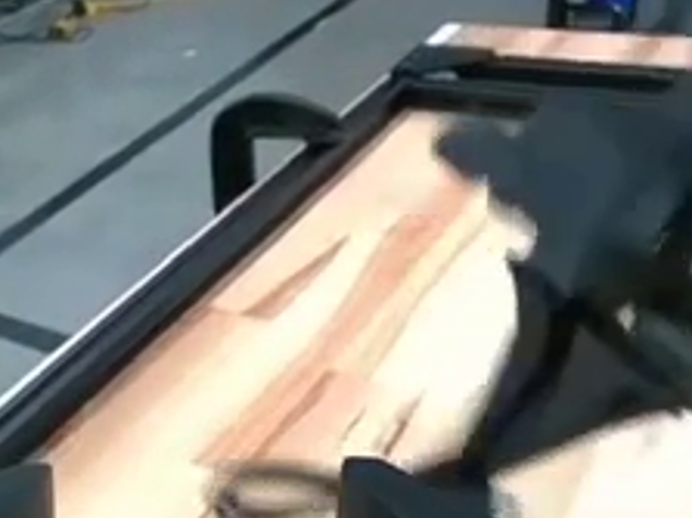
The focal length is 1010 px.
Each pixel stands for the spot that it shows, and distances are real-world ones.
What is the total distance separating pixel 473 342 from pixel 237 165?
0.27 m

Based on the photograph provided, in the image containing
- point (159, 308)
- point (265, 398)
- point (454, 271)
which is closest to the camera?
point (265, 398)

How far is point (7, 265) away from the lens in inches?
91.83

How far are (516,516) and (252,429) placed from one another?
12.6 centimetres

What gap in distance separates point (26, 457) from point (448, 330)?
0.23 metres

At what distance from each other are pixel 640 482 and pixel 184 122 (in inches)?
106.14

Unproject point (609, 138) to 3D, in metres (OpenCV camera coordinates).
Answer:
(0.070, -0.033, 0.306)

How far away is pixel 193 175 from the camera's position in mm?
2712

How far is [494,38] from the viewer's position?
913mm

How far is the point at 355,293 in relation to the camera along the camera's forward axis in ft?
1.94

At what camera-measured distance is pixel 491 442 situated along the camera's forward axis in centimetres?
36.7

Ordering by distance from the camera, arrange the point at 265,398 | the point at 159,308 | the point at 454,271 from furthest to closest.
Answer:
the point at 454,271, the point at 159,308, the point at 265,398

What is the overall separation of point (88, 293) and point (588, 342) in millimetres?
1986

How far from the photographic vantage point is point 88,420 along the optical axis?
0.49 metres

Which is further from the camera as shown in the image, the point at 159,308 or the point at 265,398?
the point at 159,308

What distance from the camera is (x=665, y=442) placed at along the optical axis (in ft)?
1.56

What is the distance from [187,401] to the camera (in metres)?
0.51

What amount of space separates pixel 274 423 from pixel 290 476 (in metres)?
0.04

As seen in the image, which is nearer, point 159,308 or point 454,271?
point 159,308

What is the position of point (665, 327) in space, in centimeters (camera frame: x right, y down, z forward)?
(9.3, 2.2, 33.3)

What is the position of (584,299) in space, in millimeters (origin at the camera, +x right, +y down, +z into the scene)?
(72, 14, 342)

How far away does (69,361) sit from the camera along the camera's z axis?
510 mm
